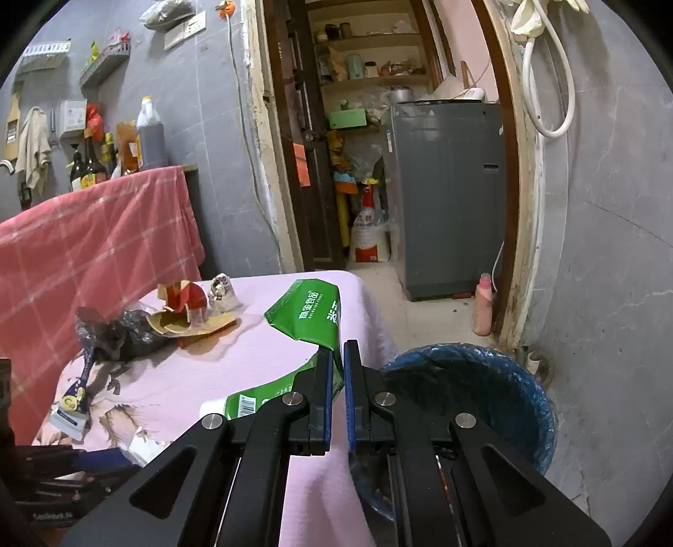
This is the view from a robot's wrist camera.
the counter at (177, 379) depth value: 21.6 centimeters.
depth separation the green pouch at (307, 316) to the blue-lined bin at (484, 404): 19.7 centimeters.
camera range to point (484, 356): 31.8 centimeters.
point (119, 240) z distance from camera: 38.1 centimeters.
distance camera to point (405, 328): 98.9 centimeters.
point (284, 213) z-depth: 67.2 centimeters.
